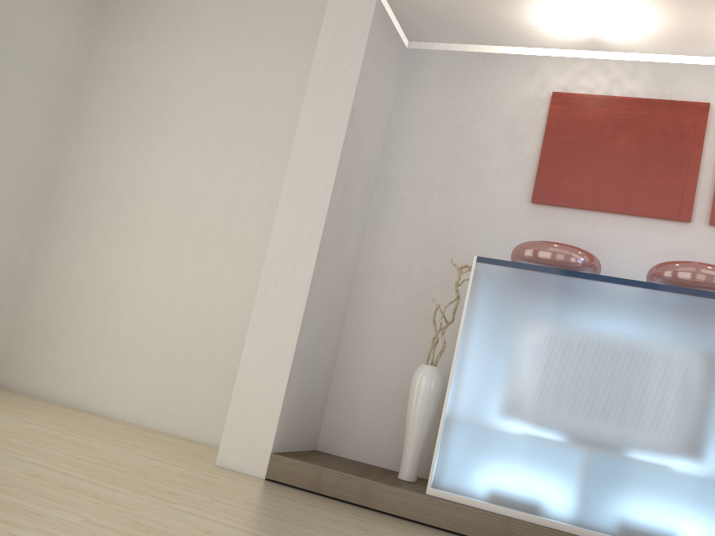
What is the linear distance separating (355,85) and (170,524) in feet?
9.73

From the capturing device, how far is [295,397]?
4591 millimetres

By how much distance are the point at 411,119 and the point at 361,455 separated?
243 cm

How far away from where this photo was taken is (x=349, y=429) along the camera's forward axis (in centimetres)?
500

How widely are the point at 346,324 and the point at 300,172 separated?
3.76 feet

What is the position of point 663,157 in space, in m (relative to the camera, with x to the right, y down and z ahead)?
(1.97, -0.71, 4.64)

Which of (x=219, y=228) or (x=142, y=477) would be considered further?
(x=219, y=228)

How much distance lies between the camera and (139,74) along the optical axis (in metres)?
6.30

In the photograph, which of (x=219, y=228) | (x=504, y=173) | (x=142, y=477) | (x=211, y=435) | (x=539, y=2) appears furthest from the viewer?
(x=219, y=228)

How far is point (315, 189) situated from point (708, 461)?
8.99ft

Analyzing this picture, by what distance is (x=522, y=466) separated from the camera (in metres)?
3.92

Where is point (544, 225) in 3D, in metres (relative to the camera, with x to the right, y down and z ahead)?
(1.25, -0.29, 4.85)

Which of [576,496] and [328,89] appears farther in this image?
[328,89]

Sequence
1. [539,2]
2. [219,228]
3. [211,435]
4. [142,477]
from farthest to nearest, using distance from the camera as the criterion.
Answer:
[219,228] → [211,435] → [539,2] → [142,477]

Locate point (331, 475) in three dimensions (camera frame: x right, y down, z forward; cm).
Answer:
(-15, 121, 424)

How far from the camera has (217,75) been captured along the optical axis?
6.03 metres

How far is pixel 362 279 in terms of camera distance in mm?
5202

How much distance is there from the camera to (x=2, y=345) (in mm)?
6177

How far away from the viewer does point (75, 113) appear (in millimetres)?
6443

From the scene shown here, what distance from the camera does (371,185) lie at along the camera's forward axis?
5.24 m

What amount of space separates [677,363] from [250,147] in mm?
3528

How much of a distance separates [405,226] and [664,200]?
1.72m

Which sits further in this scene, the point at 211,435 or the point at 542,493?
the point at 211,435
